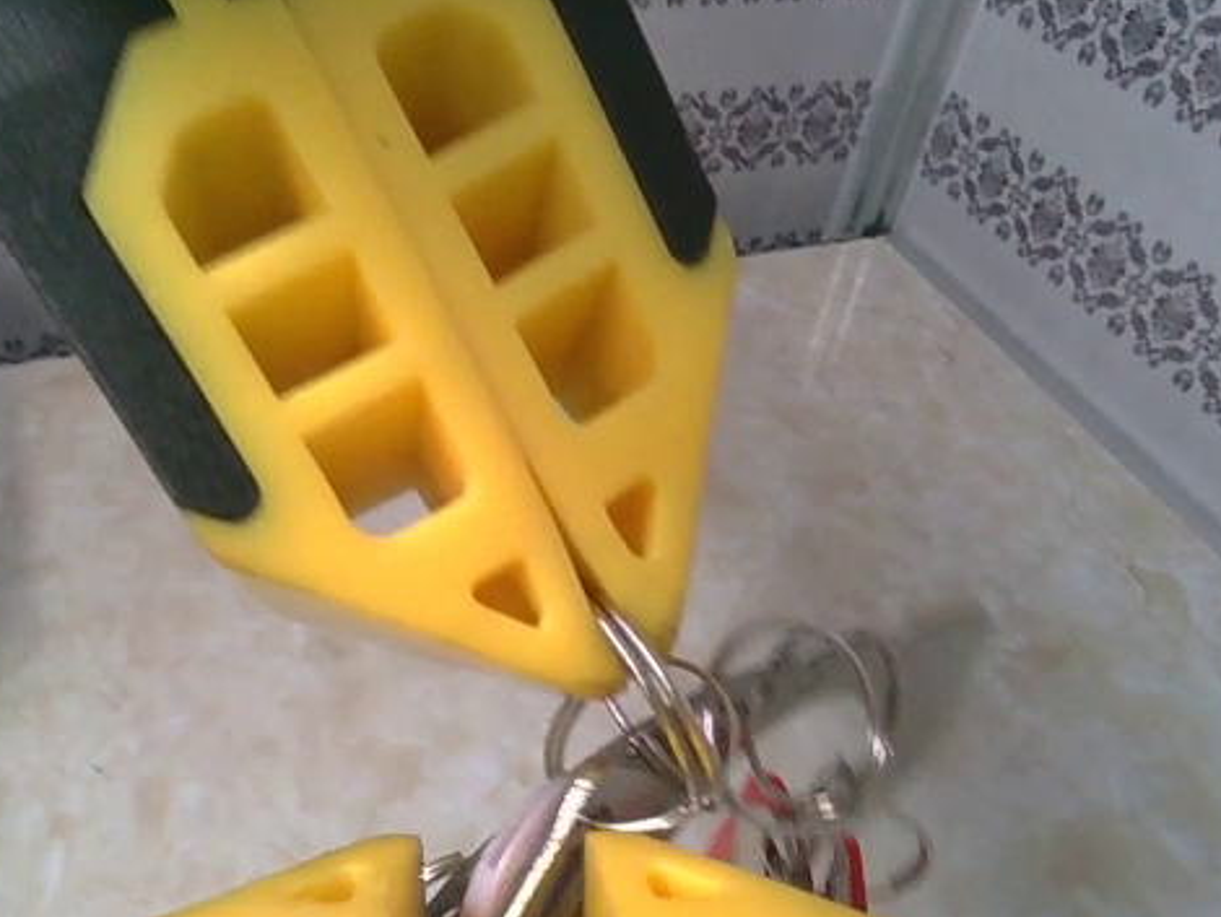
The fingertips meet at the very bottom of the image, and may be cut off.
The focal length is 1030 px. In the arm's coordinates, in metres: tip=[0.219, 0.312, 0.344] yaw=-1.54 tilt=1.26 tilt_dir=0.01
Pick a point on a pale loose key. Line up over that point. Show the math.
Pale loose key: at (505, 902)
Where the gripper would land: (509, 882)
Gap right in the picture ≈ 0.000 m
Gap up in the picture ≈ -0.003 m
Picture right, in the arm's axes = (cos(yaw), sin(yaw)) = (cos(-1.54), sin(-1.54)) = (0.031, -1.000)
Picture up, in the arm's axes = (-sin(yaw), cos(yaw)) = (1.000, 0.031)
Move = gap right × picture right + gap up × picture up = 0.000 × (0.031, -1.000) + (-0.003) × (1.000, 0.031) = (-0.003, 0.000) m
New position = tip + move = (0.219, 0.312) + (-0.003, 0.000) = (0.216, 0.312) m
Length of the move = √((-0.003)² + 0.000²) = 0.003 m
Lined up already (within 0.02 m)? 0.003 < 0.02, so yes
